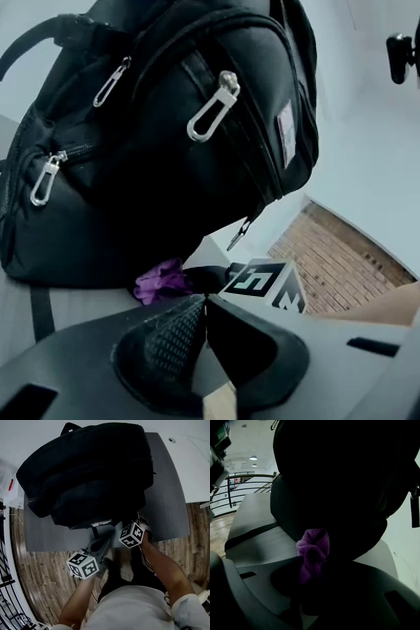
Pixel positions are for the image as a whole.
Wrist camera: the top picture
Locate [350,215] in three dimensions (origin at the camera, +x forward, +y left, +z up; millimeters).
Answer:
(1064, -1146, -24)

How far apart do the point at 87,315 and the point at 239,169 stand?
0.245m

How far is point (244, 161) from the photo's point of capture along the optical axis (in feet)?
0.365

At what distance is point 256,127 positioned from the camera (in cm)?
9.6

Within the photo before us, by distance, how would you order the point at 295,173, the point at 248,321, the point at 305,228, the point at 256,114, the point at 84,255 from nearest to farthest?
1. the point at 248,321
2. the point at 256,114
3. the point at 84,255
4. the point at 295,173
5. the point at 305,228

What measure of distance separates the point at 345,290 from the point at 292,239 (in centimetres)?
64.5

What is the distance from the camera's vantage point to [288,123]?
0.110m

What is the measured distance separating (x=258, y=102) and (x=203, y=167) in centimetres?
5.4

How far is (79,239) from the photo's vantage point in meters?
0.120

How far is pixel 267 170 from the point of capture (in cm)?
12.4

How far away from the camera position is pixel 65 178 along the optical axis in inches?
3.90

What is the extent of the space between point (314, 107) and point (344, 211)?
4.254 feet

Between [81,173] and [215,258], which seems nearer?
[81,173]

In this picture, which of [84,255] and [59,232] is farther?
[84,255]

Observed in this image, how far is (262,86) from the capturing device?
0.081m

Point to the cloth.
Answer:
(162, 281)

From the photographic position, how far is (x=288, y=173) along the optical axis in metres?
0.151

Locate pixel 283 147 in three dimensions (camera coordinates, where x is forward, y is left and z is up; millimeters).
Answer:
(121, -60, 52)

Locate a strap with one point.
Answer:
(41, 312)
